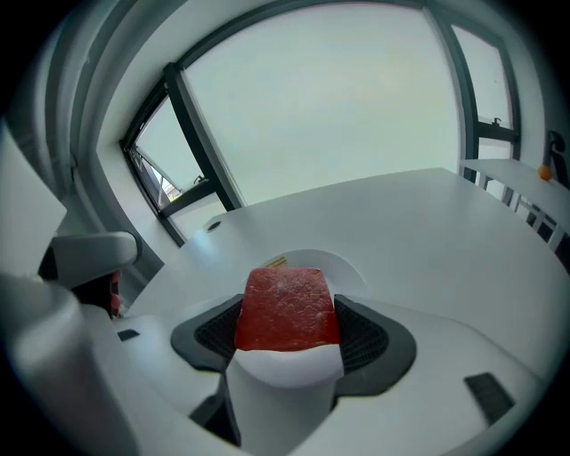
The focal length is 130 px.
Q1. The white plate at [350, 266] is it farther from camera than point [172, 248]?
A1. no

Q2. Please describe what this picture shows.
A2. A wide-angle view shows a gripper with a dark red, block-like item in front of a pale plate on a white table, with large windows in the background.

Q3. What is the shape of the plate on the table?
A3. The plate appears to be round.

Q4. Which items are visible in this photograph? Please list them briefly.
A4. Gripper, reddish block, plate, white tables, windows

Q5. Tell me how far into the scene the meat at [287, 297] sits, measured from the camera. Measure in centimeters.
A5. 8.4cm

